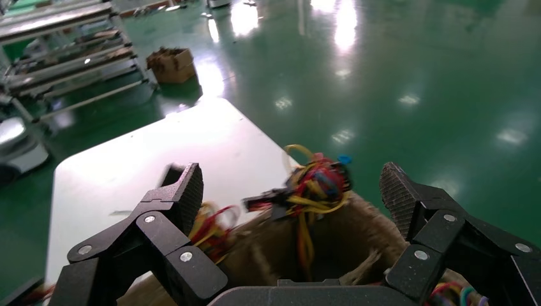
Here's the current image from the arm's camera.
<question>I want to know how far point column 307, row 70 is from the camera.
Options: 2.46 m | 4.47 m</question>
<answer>2.46 m</answer>
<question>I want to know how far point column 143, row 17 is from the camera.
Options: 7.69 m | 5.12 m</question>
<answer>5.12 m</answer>
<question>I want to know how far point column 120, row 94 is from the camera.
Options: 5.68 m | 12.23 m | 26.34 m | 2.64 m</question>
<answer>2.64 m</answer>
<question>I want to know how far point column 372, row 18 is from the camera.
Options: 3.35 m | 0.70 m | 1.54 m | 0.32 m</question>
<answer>3.35 m</answer>
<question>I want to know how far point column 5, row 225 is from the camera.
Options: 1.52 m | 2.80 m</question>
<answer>1.52 m</answer>
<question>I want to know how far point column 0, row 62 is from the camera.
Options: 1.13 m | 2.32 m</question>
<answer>2.32 m</answer>
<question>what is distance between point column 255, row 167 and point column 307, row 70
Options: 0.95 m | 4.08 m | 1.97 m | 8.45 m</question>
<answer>1.97 m</answer>
